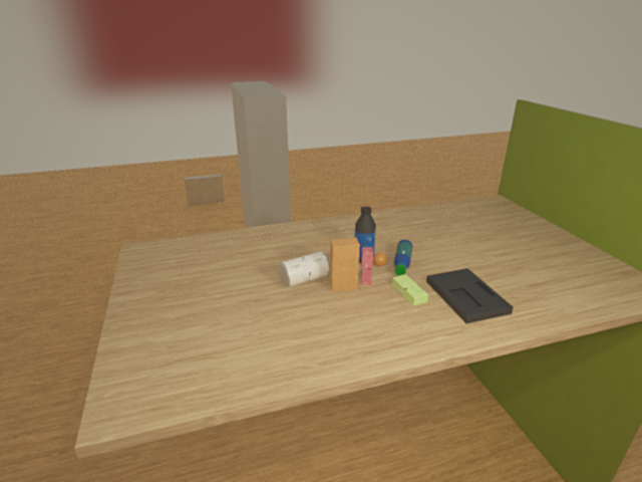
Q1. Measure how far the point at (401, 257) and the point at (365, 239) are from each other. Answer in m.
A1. Roughly 0.109 m.

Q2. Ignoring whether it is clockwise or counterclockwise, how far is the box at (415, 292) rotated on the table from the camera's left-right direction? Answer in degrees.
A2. Roughly 67°.

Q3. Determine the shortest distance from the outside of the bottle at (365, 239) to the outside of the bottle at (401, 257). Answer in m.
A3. Roughly 0.059 m.

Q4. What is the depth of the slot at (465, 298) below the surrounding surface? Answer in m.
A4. Roughly 0.006 m.

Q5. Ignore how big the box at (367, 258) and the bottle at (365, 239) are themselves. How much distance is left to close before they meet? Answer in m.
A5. Roughly 0.071 m.

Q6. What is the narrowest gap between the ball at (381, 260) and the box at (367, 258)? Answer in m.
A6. Roughly 0.050 m.

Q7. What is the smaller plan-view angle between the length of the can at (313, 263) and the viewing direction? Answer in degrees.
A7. Roughly 61°.

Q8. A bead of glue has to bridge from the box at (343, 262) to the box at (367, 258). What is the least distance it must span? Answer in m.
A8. Roughly 0.015 m.

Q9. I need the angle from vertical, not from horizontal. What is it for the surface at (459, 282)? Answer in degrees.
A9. Roughly 90°.

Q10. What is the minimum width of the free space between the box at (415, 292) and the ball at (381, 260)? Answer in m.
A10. Roughly 0.079 m.

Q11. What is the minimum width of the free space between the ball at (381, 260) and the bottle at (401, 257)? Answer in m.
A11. Roughly 0.019 m.

